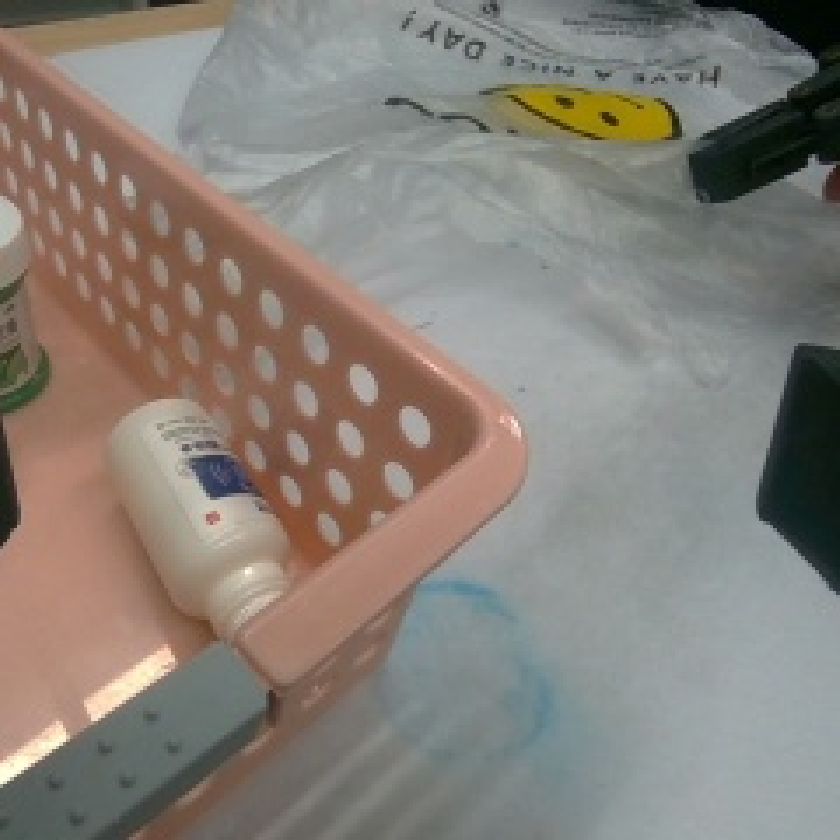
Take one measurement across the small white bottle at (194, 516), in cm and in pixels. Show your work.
Actual size: about 3.0 cm
Edge pixels: (144, 548), (251, 482)
Size in pixels = sqrt((251 - 144)^2 + (548 - 482)^2) = 126 px
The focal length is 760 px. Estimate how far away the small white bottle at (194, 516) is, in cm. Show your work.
Depth = focal length * actual size / size in pixels = 760 * 3.0 / 126 = 18.1 cm
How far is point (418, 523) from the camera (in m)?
0.12
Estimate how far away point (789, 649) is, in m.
0.21
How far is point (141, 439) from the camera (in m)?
0.19
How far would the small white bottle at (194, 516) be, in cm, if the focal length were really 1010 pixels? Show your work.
Depth = focal length * actual size / size in pixels = 1010 * 3.0 / 126 = 24.0 cm
